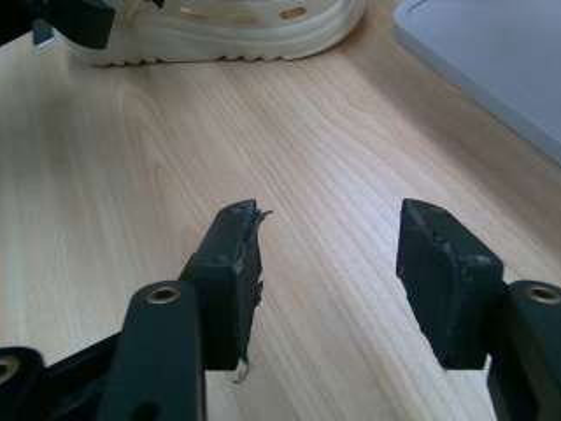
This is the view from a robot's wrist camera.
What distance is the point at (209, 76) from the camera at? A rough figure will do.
about 290 mm

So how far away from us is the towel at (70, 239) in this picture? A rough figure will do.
not in view

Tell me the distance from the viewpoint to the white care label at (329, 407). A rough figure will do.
not visible

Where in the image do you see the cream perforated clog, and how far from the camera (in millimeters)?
(218, 28), 278 mm

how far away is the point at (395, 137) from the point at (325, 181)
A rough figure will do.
about 49 mm

